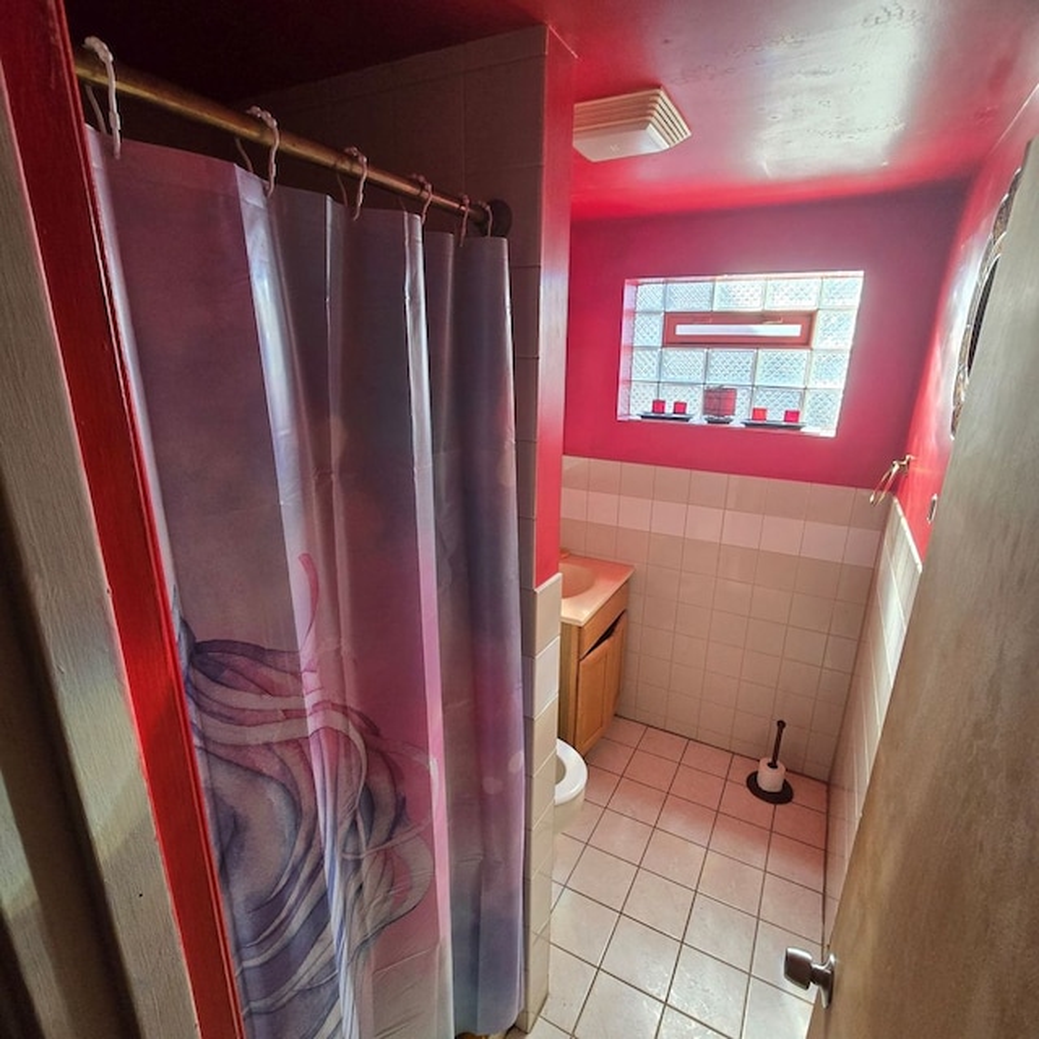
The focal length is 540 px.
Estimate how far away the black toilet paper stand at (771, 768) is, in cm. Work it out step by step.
Opposite edges: (776, 720), (786, 804)
Real span ≈ 34.3 cm
Span in the image = √((786 − 776)² + (804 − 720)²) = 85 px
Depth = focal length × real span ÷ span in the image = 540 × 34.3 ÷ 85 = 217.9 cm
